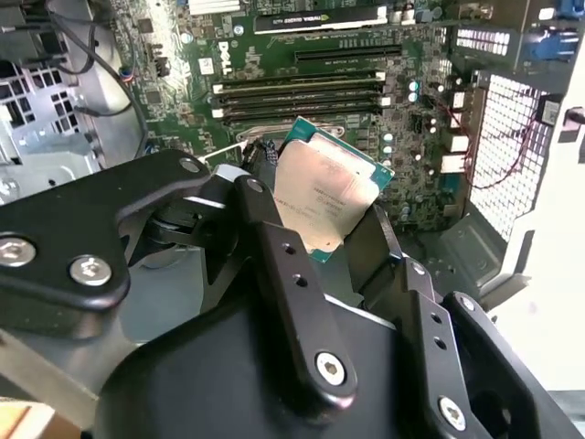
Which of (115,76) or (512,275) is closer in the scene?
(512,275)

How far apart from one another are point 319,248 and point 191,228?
0.240 ft

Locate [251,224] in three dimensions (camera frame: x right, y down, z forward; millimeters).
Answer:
(-10, 2, 96)

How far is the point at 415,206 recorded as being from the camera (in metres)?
0.383

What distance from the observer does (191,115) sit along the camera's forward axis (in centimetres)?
34.1

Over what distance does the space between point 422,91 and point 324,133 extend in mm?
223

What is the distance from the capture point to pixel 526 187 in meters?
0.243

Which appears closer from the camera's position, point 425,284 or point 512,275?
point 425,284

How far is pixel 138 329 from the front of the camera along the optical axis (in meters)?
0.298

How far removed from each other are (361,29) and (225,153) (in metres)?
0.166

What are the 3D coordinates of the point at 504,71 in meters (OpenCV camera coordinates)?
(0.155, -0.106, 0.261)

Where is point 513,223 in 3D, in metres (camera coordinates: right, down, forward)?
(0.145, 0.005, 0.235)

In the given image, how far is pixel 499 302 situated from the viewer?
254 millimetres

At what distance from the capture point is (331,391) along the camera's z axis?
0.195ft

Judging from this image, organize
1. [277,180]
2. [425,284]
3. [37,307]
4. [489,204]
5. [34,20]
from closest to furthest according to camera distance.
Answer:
1. [37,307]
2. [425,284]
3. [277,180]
4. [34,20]
5. [489,204]

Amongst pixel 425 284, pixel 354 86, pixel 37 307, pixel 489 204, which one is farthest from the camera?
pixel 354 86

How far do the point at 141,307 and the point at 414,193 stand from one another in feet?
0.947

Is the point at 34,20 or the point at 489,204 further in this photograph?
the point at 489,204

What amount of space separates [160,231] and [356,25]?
0.204 m

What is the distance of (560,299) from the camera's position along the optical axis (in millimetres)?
267

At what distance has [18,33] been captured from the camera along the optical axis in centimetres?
24.0

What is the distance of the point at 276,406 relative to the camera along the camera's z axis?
0.061 metres
